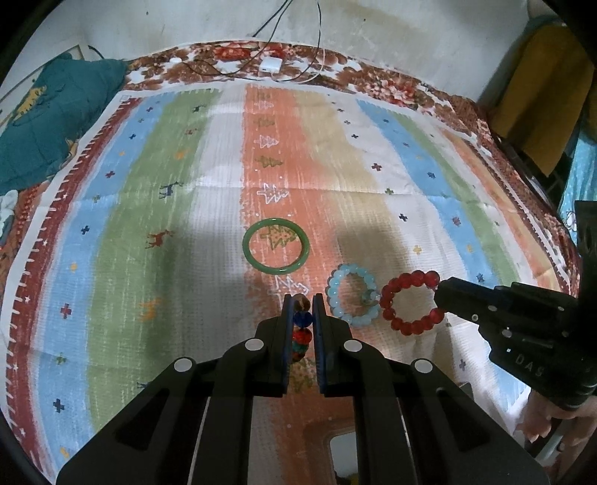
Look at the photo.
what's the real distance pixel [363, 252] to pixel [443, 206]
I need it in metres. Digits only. 0.230
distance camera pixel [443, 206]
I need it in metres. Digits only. 0.372
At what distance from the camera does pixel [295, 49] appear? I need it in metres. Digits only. 0.643
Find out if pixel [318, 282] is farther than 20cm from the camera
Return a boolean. true
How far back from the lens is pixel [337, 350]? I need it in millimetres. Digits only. 77
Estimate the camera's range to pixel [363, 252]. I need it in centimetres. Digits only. 27.7
